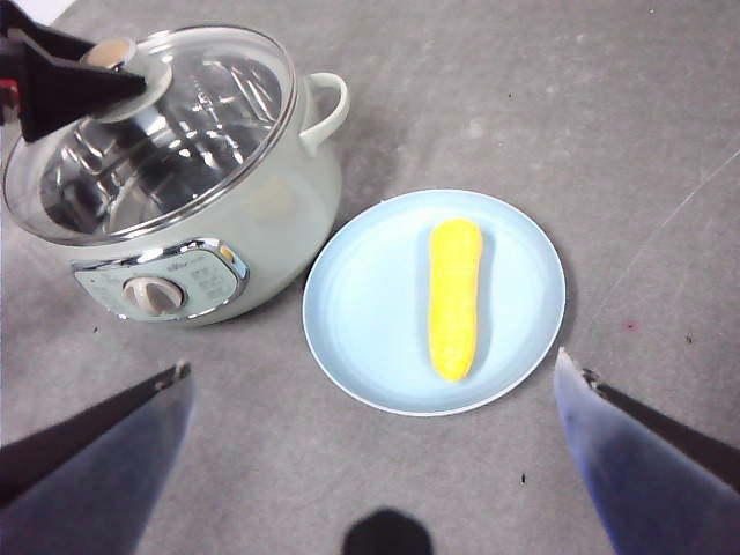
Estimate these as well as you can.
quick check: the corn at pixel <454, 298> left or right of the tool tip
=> Right
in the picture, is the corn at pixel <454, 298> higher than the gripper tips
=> Yes
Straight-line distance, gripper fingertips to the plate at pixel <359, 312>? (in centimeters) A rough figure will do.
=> 29 centimeters
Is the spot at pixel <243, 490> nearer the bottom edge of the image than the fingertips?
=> Yes
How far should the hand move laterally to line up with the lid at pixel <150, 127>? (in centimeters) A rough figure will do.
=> 21 centimeters to the left
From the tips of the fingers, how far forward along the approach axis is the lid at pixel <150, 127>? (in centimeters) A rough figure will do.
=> 39 centimeters
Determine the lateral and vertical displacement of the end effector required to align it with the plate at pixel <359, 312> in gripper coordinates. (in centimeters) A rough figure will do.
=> 2 centimeters to the left; 11 centimeters down
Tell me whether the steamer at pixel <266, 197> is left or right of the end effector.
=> Left
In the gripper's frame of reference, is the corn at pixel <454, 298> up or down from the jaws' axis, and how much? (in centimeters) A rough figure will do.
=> 8 centimeters down
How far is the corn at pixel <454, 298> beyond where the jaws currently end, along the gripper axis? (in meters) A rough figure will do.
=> 0.23 meters
